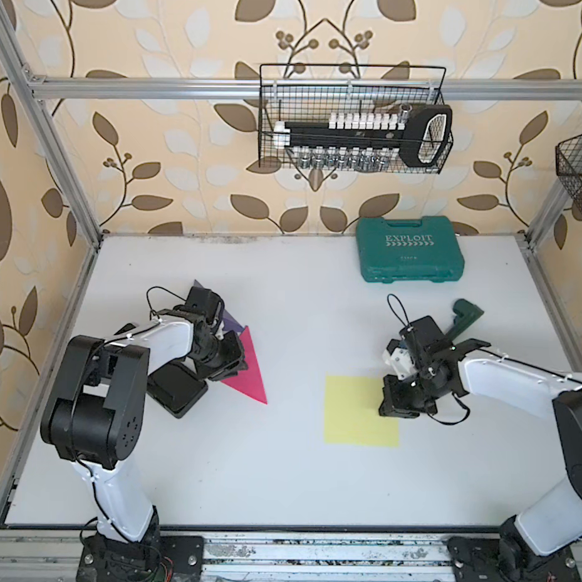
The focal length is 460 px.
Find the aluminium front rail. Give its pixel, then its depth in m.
(366, 562), 0.759 m
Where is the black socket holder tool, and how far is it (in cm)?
(415, 135), 85.5 cm
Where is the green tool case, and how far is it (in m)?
(409, 247), 1.138 m
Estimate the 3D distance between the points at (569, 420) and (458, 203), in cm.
80.2
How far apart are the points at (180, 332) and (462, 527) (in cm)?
58.7
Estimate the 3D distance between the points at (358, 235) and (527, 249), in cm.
46.2
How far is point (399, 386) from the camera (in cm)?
82.9
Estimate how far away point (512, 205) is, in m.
1.191
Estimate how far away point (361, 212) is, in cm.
121.8
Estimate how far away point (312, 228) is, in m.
1.251
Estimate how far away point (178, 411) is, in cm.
90.0
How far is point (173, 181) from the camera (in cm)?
114.3
